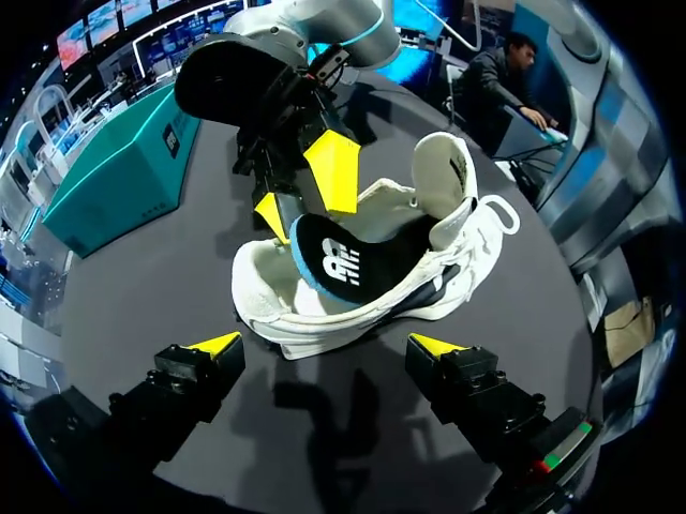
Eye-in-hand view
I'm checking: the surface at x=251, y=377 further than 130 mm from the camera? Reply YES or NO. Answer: YES
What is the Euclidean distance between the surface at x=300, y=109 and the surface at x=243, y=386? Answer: Estimated: 240 mm.
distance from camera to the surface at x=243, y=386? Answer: It's roughly 183 mm from the lens.
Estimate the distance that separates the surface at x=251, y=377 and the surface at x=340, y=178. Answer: Best guess: 195 mm.
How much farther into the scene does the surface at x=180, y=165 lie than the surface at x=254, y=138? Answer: The surface at x=180, y=165 is 163 mm farther back.
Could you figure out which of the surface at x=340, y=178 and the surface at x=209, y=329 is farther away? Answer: Looks like the surface at x=209, y=329.
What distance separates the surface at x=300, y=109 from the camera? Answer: I'd say 125 mm.
